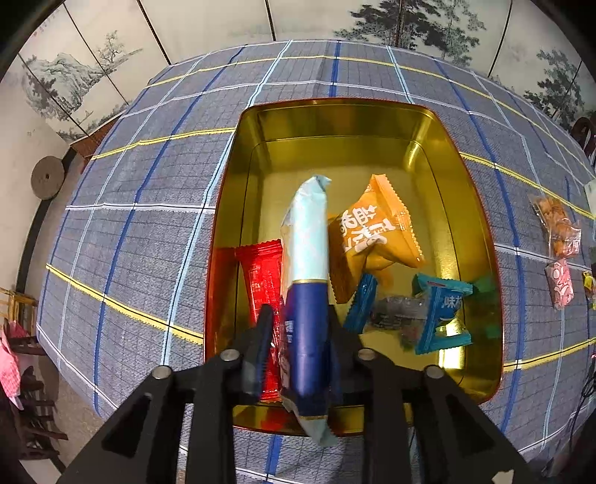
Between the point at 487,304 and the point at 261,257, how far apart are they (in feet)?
0.533

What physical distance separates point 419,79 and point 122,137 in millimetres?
513

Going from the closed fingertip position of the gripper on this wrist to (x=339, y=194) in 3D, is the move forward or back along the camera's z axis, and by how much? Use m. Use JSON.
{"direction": "forward", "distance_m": 0.057}

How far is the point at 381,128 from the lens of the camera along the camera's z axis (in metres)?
0.188

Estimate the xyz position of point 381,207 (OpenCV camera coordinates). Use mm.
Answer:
(50, -27, 127)

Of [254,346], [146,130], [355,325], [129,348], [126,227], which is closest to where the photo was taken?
[254,346]

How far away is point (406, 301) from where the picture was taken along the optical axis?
129 mm

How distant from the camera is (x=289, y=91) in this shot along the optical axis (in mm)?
251

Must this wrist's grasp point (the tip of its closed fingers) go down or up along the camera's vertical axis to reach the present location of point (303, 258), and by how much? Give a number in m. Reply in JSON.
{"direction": "up", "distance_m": 0.032}

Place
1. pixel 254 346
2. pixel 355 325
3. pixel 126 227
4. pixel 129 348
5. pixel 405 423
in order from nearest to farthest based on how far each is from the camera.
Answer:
pixel 405 423 → pixel 254 346 → pixel 355 325 → pixel 129 348 → pixel 126 227

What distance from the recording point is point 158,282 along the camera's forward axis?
0.179 metres

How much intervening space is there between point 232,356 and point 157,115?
0.401 meters

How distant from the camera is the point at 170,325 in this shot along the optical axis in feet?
0.540

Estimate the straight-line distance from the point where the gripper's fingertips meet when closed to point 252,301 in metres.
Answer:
0.035

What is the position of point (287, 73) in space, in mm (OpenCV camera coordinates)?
(-15, -278, 274)

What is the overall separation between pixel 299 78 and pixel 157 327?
1.170ft

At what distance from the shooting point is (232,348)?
8.2 centimetres

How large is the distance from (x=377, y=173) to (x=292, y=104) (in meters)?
0.098

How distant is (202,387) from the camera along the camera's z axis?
0.060 m

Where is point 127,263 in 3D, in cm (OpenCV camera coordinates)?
(-17.4, 1.1, 18.9)

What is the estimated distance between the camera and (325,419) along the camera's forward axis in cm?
7.9

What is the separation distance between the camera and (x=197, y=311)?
0.544 feet

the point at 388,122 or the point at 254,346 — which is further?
the point at 388,122

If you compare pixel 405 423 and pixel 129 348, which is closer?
pixel 405 423

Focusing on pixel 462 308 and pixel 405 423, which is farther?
pixel 462 308

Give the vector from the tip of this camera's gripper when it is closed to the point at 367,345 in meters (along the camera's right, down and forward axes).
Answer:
(0.049, 0.030, 0.016)

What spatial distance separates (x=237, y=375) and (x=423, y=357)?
0.135 metres
